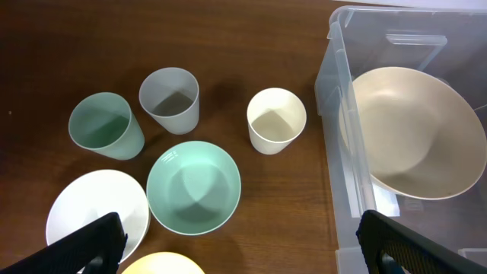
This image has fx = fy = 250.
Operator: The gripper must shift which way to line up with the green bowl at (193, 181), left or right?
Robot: Left.
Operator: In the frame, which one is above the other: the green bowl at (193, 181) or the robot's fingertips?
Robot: The green bowl at (193, 181).
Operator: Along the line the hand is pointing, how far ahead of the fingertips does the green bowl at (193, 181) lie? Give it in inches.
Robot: ~8.9 inches.
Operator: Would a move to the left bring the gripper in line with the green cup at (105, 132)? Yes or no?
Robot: Yes.
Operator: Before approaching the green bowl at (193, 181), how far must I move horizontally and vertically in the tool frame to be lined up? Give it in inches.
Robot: 2.9 inches to the left; 5.7 inches down.
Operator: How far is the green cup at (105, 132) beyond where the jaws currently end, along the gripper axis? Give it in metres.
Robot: ~0.261 metres.
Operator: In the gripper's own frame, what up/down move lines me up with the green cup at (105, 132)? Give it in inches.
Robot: 3.2 inches down.
